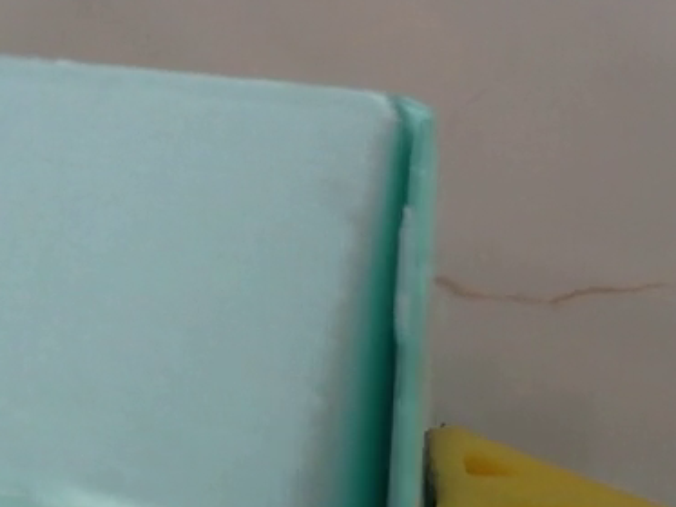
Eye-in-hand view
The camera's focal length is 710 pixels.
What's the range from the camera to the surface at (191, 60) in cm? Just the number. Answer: 18.7
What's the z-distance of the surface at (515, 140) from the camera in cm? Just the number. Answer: 16.0
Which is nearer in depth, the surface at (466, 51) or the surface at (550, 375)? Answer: surface at (550, 375)
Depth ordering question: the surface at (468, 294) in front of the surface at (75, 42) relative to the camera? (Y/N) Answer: Y
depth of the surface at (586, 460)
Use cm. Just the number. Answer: 14.0
